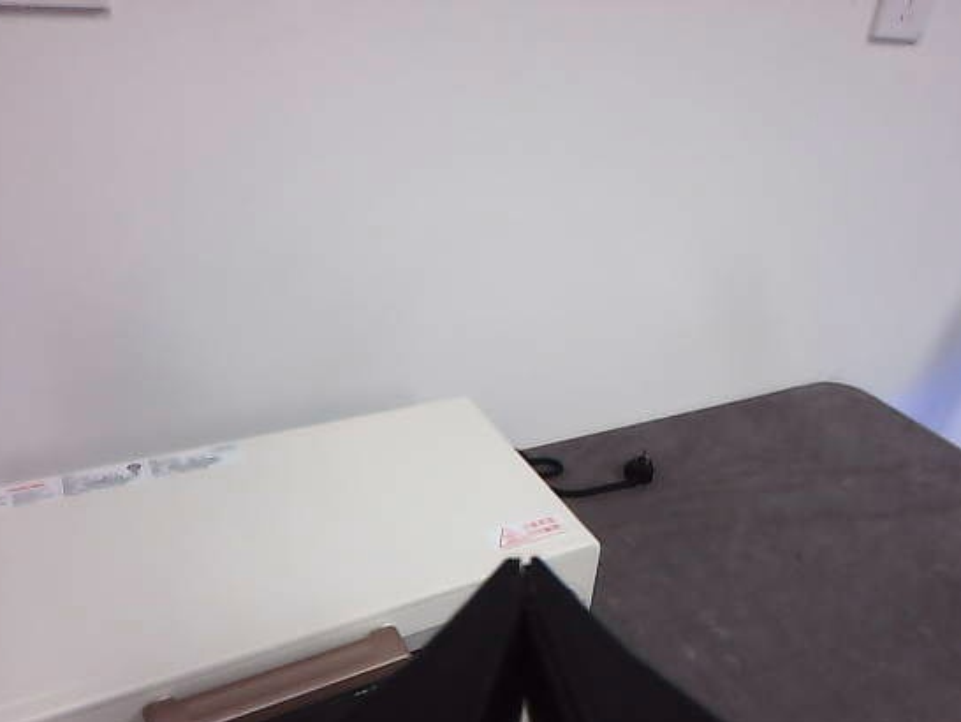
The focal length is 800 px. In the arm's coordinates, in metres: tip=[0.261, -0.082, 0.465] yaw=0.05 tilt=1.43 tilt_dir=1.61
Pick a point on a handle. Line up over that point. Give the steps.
Handle: pixel (275, 687)
Spot straight below the gripper: below the picture
Error right in the picture ≈ -0.114 m
Error up in the picture ≈ 0.211 m
Picture right, in the arm's axes = (cos(yaw), sin(yaw)) = (cos(0.05), sin(0.05)) = (0.999, 0.050)
Picture up, in the arm's axes = (-sin(yaw), cos(yaw)) = (-0.050, 0.999)
Move = error right * picture right + error up * picture up = -0.114 * (0.999, 0.050) + 0.211 * (-0.050, 0.999) = (-0.124, 0.205) m
Target = tip + move = (0.261, -0.082) + (-0.124, 0.205) = (0.137, 0.123) m
Length of the move = sqrt((-0.124)^2 + 0.205^2) = 0.240 m
Lined up already (within 0.02 m)? 0.240 >= 0.02, so no
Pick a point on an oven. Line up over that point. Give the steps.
Oven: pixel (264, 582)
Spot straight below the gripper: below the picture
Error right in the picture ≈ -0.136 m
Error up in the picture ≈ 0.273 m
Picture right, in the arm's axes = (cos(yaw), sin(yaw)) = (cos(0.05), sin(0.05)) = (0.999, 0.050)
Picture up, in the arm's axes = (-sin(yaw), cos(yaw)) = (-0.050, 0.999)
Move = error right * picture right + error up * picture up = -0.136 * (0.999, 0.050) + 0.273 * (-0.050, 0.999) = (-0.150, 0.266) m
Target = tip + move = (0.261, -0.082) + (-0.150, 0.266) = (0.111, 0.184) m
Length of the move = sqrt((-0.150)^2 + 0.266^2) = 0.305 m
Lined up already (within 0.02 m)? 0.305 >= 0.02, so no
